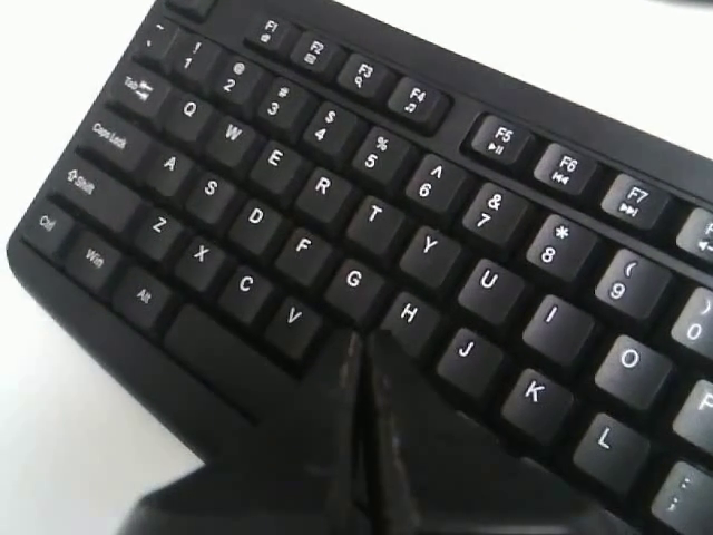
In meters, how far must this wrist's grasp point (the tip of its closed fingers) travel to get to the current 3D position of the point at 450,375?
0.04

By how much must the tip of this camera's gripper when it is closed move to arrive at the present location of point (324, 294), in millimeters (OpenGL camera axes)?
(-11, 19, -41)

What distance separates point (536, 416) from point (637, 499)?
0.03 m

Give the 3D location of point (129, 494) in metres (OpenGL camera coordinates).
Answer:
(-0.075, -0.083, -0.184)

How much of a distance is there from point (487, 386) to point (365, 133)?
0.08m

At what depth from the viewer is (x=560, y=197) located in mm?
150

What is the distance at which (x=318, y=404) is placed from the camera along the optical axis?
0.08 meters

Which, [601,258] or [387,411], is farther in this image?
[601,258]

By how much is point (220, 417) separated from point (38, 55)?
0.18m

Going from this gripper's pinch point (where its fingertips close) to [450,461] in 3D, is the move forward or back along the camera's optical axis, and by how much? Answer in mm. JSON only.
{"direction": "back", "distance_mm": 54}

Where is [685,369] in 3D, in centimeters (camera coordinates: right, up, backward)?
(7.9, -3.0, -13.4)

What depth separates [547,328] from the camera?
0.14m

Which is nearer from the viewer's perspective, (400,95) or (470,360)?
(470,360)

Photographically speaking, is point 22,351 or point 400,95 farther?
point 22,351

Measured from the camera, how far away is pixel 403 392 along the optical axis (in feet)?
0.29

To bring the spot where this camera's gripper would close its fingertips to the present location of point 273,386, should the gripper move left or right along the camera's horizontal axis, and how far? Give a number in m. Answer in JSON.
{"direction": "left", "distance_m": 0.026}

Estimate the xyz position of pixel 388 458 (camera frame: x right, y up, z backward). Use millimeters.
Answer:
(4, -26, -68)

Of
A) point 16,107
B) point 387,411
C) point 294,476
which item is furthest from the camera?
point 16,107

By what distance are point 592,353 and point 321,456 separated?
0.10 metres

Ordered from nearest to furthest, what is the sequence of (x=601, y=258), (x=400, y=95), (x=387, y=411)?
(x=387, y=411) < (x=601, y=258) < (x=400, y=95)

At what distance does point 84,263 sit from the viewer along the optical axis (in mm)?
189

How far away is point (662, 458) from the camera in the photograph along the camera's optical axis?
0.429 ft

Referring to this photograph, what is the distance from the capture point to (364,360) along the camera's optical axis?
101 millimetres

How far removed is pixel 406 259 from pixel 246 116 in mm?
75

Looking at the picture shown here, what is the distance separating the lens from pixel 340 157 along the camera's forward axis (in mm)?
169

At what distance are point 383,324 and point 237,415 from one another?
5.3cm

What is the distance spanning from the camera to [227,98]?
184 millimetres
